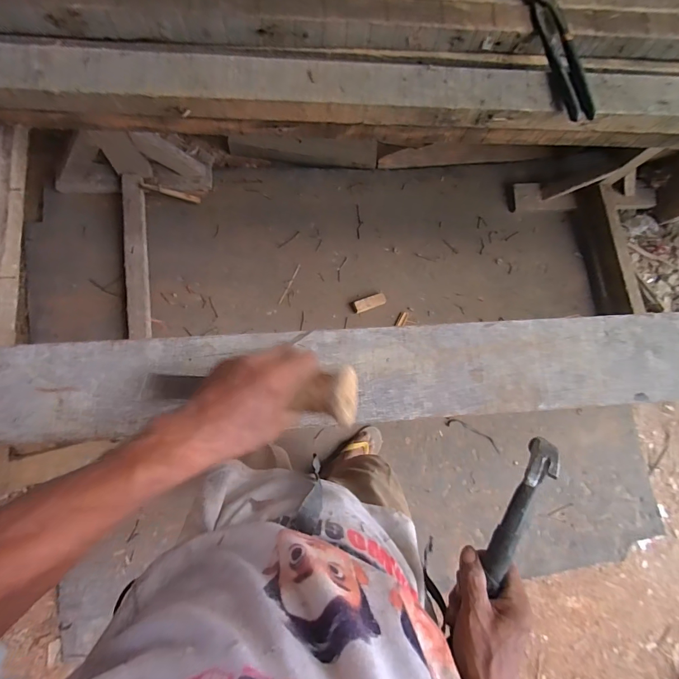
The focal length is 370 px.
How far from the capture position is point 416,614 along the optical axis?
326 mm

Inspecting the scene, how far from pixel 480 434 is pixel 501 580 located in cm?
95.0

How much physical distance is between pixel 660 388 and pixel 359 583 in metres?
0.433

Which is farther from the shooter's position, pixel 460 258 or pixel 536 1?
pixel 460 258

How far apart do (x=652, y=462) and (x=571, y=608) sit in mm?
583

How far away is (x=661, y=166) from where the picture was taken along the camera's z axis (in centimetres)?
129.2

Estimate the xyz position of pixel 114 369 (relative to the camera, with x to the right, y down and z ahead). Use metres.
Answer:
(-0.261, 0.035, 0.433)

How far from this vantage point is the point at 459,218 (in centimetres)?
135.6

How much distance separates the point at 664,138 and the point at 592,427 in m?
1.049

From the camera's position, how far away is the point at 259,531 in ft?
1.151

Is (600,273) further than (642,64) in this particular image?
Yes

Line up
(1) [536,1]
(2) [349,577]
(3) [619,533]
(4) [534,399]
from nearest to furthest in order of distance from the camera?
1. (2) [349,577]
2. (4) [534,399]
3. (1) [536,1]
4. (3) [619,533]

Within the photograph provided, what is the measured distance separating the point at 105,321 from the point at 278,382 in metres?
1.111

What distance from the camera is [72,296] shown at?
3.820 feet

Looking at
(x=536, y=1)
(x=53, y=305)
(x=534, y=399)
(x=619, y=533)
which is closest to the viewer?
(x=534, y=399)

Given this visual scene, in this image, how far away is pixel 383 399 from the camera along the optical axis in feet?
1.462

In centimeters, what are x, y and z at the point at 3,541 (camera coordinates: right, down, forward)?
(-22.7, 13.7, 25.3)

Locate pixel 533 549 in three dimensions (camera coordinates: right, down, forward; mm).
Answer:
(656, 709, 1260)

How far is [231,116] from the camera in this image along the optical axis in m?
0.490

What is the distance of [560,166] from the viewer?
4.410 ft

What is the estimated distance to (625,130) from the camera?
1.764 ft

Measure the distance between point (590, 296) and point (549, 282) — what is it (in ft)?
0.533
